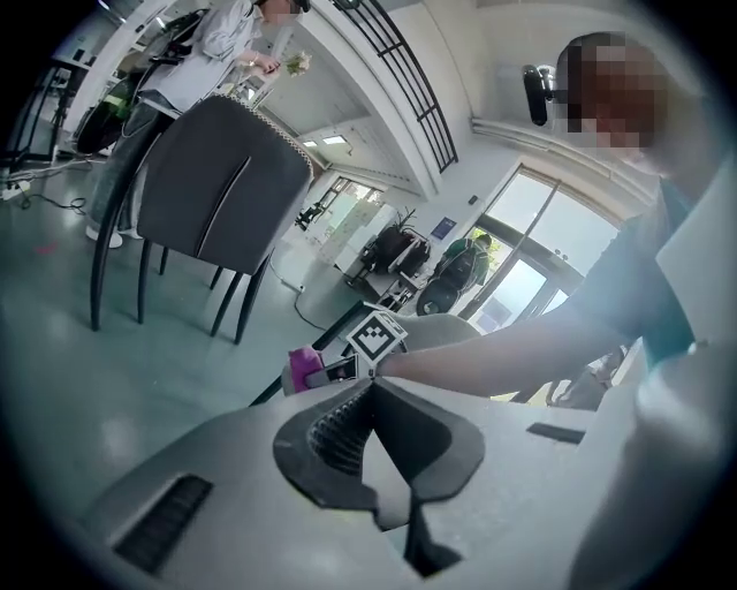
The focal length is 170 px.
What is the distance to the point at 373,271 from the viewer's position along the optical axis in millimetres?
3110

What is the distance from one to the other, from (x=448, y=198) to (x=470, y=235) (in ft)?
2.93

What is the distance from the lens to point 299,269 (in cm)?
211.2

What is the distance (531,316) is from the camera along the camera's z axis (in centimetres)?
216.1

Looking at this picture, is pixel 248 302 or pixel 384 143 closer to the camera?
pixel 248 302

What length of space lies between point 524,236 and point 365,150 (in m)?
4.02

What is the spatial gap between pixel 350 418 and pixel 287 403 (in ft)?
0.11

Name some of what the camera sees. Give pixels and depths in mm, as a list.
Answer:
- cloth [302,369]: 288 mm
- dark chair [220,189]: 290 mm

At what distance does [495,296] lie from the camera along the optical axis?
256.9cm

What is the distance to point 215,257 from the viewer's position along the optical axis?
413 millimetres

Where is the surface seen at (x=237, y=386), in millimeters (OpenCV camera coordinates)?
(-532, 383, 555)

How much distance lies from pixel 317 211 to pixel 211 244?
17.593ft

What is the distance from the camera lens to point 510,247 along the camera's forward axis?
258.2 centimetres

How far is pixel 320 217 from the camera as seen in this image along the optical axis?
499.7 cm

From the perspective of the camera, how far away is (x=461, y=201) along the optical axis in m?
2.98

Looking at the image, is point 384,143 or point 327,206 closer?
point 384,143

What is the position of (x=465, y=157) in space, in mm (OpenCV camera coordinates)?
(2228, -3124, 3126)
